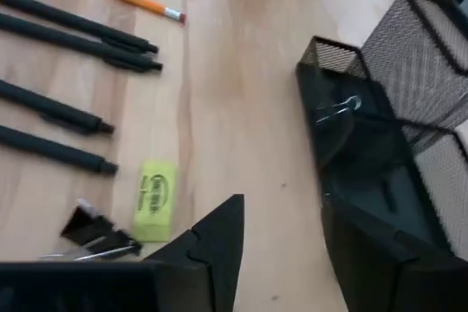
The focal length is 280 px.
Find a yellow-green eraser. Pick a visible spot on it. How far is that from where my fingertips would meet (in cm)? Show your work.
Where the fingertips would meet: pixel (283, 205), depth ≈ 10.9 cm
Yellow-green eraser: pixel (159, 176), depth ≈ 17.5 cm
Ahead = object depth − fingertip depth = 17.5 − 10.9 = 6.6 cm
Right of the fingertips ≈ -7.1 cm
Down from the fingertips ≈ -0.7 cm
Total distance = √(ahead² + right² + down²) = √(6.6² + (-7.1)² + (-0.7)²) = 9.7 cm
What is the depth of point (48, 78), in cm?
19.1
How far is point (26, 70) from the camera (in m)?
0.188
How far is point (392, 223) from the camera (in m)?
0.217
